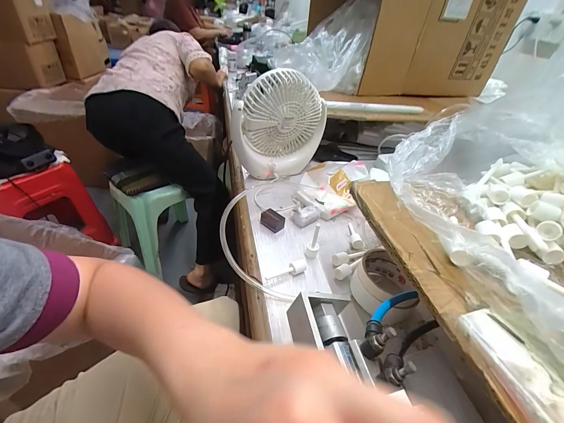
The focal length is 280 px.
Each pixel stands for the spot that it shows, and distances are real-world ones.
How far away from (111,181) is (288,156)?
0.741 m

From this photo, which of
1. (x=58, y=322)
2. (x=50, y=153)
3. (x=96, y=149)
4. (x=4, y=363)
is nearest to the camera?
(x=58, y=322)

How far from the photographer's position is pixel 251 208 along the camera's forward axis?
51.7 centimetres

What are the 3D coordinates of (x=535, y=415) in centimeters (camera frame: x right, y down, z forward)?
(13.9, 11.2, 15.3)

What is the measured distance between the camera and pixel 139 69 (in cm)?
96.0

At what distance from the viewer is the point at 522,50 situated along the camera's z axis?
1.168 meters

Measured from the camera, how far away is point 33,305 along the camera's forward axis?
0.672 feet

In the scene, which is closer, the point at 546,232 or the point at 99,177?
the point at 546,232

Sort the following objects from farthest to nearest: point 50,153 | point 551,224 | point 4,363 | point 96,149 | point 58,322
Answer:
1. point 96,149
2. point 50,153
3. point 4,363
4. point 551,224
5. point 58,322

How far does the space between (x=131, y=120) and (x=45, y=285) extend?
0.924 metres

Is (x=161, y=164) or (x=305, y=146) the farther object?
(x=161, y=164)

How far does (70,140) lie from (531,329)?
184.4cm

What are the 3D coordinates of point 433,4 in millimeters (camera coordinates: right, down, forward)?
(385, -527, 706)

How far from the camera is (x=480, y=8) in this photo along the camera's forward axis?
0.742 metres

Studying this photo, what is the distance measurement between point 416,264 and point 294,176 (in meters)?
0.420

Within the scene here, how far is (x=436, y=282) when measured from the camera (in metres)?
0.241

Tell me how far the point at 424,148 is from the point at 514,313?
279 millimetres

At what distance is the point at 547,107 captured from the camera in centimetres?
31.9

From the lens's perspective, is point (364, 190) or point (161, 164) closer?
point (364, 190)

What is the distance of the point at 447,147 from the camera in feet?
1.326

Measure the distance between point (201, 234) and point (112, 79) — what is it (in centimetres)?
60.8

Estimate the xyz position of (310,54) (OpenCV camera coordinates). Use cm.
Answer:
(9.4, -51.9, 91.7)

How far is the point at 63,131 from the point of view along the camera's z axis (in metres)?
1.420
